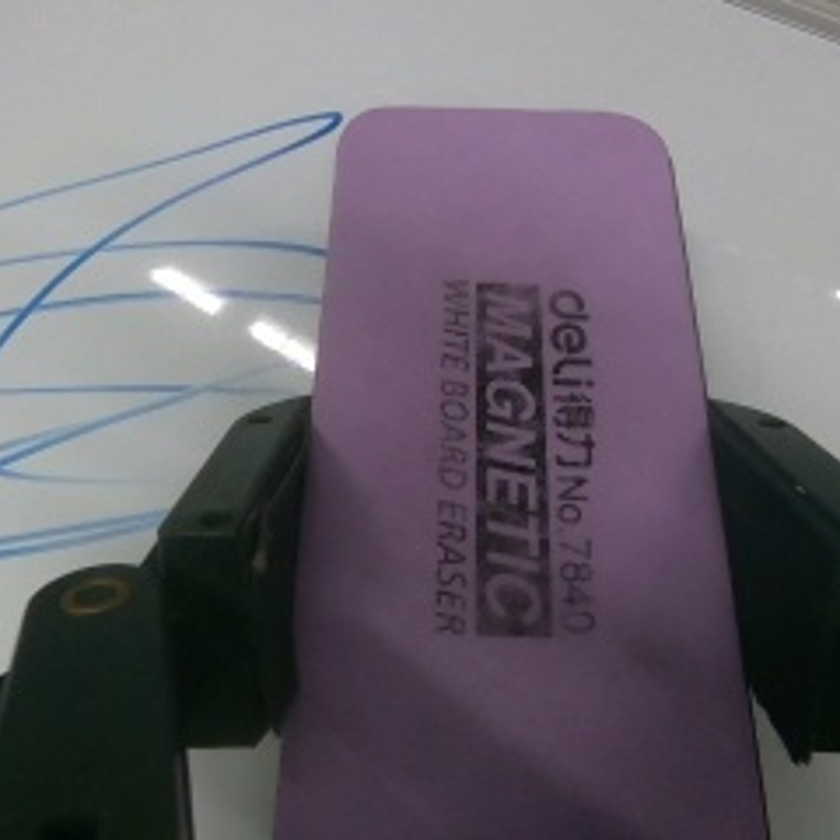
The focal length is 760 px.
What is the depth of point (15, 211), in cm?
14.1
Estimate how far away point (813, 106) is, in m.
0.156
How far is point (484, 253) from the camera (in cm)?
9.1
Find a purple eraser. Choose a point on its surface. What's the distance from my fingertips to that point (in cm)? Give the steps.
Where the fingertips would meet: at (489, 463), depth ≈ 11.2 cm
Purple eraser: at (519, 708), depth ≈ 7.4 cm
Forward = object depth - fingertip depth = 7.4 - 11.2 = -3.8 cm
Right of the fingertips ≈ 0.0 cm
Down from the fingertips ≈ 2.2 cm
Straight-line distance = √(forward² + right² + down²) = √((-3.8)² + 0.0² + 2.2²) = 4.4 cm
